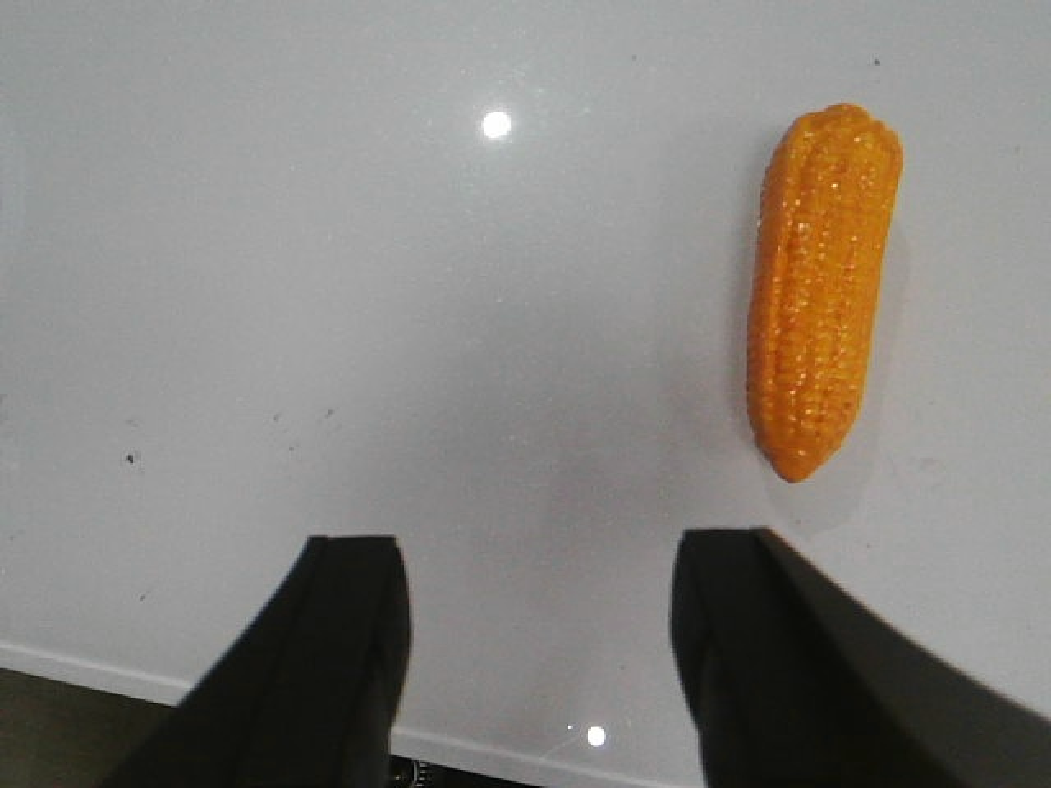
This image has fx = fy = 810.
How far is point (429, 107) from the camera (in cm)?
35.8
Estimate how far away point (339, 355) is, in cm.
33.5
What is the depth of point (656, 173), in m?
0.34
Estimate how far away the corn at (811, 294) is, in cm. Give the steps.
True size ≈ 13.3 cm
Edge pixels: (781, 475), (844, 105)
Apparent size = √((844 - 781)² + (475 - 105)²) = 375 px
Distance from the camera = focal length · true size / apparent size = 810 · 13.3 / 375 = 28.7 cm
